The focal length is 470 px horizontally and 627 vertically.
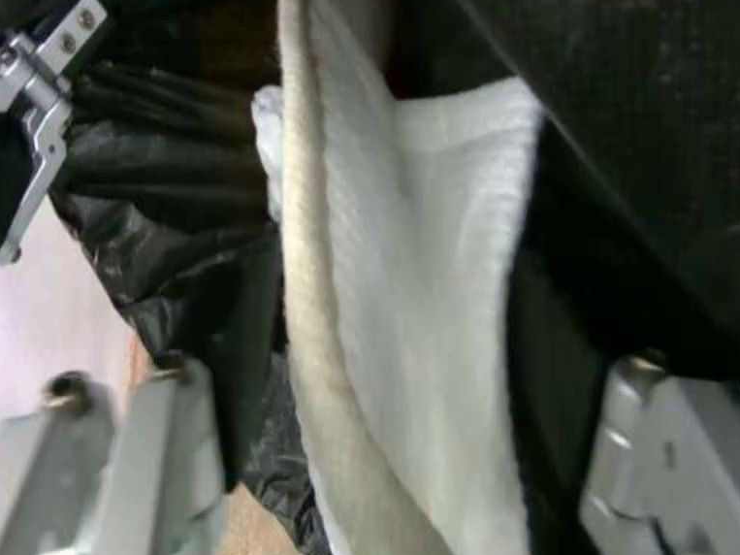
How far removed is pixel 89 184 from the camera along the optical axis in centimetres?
20.9

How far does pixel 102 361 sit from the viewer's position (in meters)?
0.741

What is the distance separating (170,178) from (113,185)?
0.025 m

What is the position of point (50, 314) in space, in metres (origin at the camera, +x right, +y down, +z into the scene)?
(-0.464, 0.041, 0.662)

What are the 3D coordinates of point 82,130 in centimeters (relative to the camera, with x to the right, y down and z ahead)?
(-12.9, -4.9, 20.4)

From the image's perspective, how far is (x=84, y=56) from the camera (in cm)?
18.3

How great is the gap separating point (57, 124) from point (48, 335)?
2.003 ft

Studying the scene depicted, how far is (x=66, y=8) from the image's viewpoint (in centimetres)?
17.2

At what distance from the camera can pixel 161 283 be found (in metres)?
0.219

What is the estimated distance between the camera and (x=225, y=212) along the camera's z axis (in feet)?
0.723

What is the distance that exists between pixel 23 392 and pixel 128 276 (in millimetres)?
589

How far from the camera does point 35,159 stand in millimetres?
175

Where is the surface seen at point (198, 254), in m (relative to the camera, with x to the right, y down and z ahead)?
(-0.082, -0.008, 0.220)

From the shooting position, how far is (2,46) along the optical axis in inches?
6.47

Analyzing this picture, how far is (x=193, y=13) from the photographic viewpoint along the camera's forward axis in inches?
8.31

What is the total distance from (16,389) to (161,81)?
0.618m
